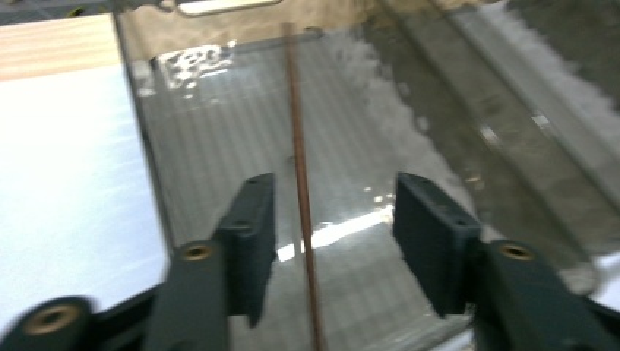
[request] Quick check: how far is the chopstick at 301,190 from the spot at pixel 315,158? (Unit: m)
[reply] I get 0.028 m.
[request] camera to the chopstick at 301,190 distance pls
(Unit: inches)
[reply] The camera is 8.2 in from the chopstick at 301,190.
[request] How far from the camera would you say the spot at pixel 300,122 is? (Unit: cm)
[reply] It's about 23.7 cm away.
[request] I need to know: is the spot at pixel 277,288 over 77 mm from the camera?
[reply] yes
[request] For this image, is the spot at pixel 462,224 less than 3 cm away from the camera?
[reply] no
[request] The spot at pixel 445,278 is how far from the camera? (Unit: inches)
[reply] About 2.9 in from the camera.
